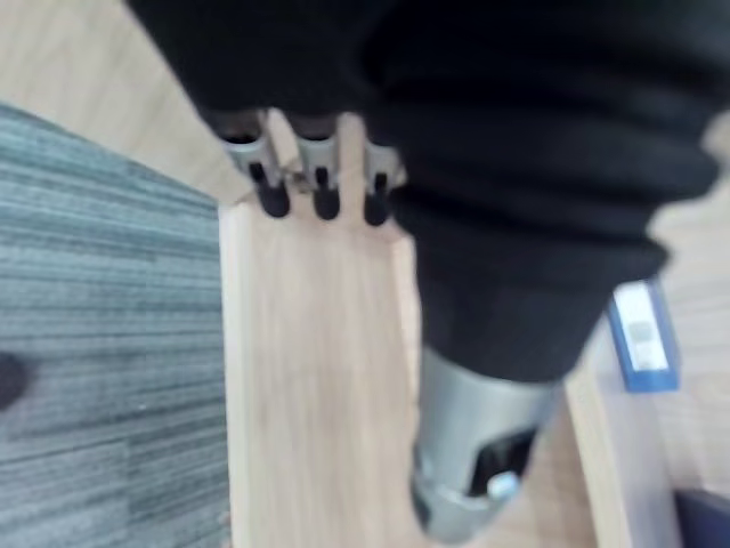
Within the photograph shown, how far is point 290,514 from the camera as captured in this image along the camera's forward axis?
45.7cm

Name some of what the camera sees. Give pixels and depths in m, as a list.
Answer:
- white label (641, 337): 0.292 m

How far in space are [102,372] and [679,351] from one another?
69.3 centimetres

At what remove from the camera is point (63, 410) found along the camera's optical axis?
0.359 m

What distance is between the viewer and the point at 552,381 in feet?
0.203

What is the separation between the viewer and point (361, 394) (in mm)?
588

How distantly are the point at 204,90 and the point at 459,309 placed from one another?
65mm

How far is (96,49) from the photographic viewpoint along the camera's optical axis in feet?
0.902

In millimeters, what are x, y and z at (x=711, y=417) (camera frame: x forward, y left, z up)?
(410, -406, -161)

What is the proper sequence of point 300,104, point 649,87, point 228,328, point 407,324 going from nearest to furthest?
point 649,87 < point 300,104 < point 228,328 < point 407,324

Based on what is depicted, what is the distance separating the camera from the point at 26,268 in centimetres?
36.1

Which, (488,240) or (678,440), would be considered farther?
(678,440)

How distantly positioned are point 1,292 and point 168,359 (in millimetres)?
173

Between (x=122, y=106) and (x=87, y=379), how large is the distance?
289mm

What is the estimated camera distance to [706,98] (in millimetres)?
38

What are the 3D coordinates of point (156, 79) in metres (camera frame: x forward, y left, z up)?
(0.301, 0.189, 0.178)

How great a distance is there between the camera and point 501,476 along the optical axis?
7.3cm

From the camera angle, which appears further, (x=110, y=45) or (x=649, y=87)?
(x=110, y=45)
